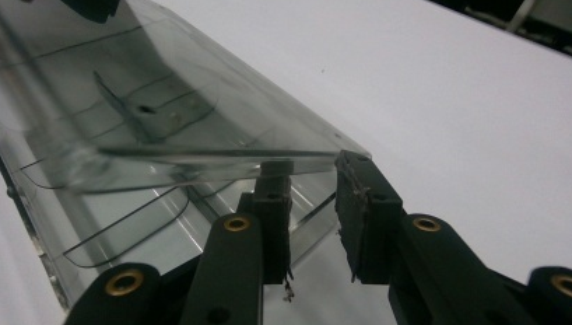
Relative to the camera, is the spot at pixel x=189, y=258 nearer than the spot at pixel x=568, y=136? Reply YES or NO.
YES
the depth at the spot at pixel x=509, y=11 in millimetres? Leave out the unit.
1409
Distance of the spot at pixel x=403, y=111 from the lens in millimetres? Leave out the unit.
242
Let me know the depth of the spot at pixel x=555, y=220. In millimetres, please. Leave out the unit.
185
